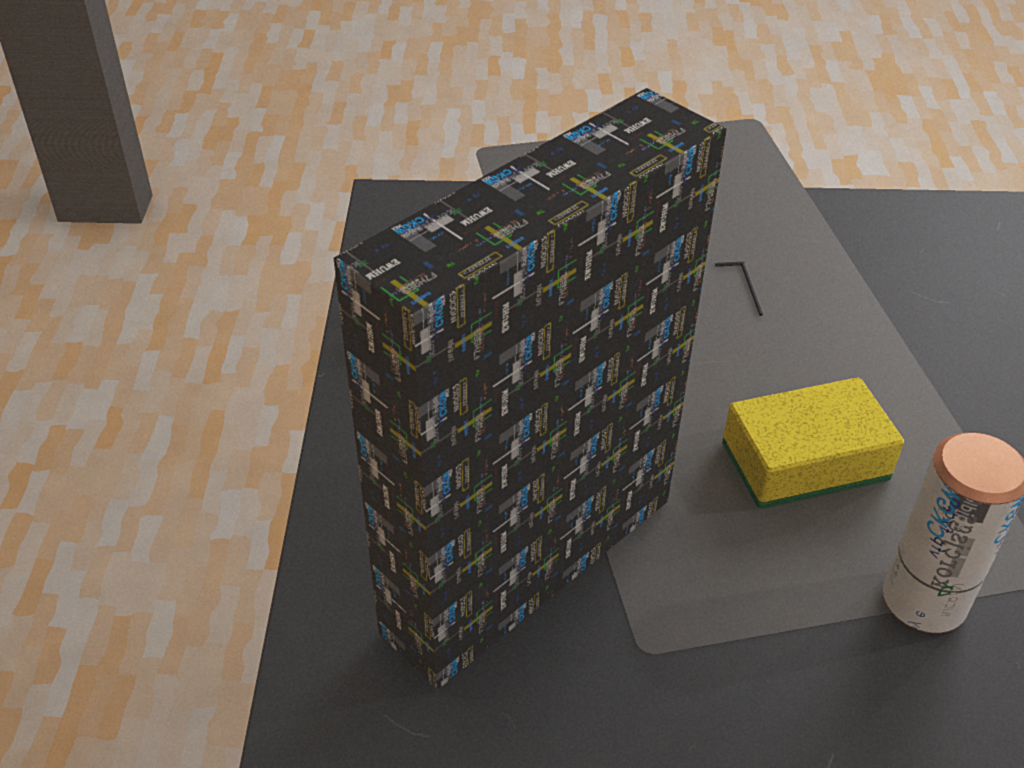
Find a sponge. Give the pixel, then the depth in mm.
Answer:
(811, 442), 806 mm

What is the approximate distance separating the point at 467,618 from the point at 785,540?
0.236 meters

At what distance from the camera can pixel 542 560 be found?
28.53 inches

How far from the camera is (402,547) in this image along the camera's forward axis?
2.109 feet

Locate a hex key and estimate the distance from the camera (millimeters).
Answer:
(747, 278), 989 millimeters

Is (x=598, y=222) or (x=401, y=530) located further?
(x=401, y=530)

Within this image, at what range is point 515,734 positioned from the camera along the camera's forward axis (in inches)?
27.38

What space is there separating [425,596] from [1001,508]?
0.321m

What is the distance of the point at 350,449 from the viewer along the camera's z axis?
853 mm

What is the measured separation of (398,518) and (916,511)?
30.7cm

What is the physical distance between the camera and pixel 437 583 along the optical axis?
2.115ft

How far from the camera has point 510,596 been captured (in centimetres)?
71.9

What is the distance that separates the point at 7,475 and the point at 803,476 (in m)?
1.347

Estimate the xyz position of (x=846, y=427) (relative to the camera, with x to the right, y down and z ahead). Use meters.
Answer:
(0.229, 0.030, 0.816)

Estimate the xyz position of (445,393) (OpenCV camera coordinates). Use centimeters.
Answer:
(-3.1, 0.4, 55.4)

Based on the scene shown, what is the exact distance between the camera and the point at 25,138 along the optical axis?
7.865 feet

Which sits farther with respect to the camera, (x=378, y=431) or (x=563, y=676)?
(x=563, y=676)

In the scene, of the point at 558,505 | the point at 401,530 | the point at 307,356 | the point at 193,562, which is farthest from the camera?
the point at 307,356

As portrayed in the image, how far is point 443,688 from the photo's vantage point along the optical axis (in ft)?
2.351
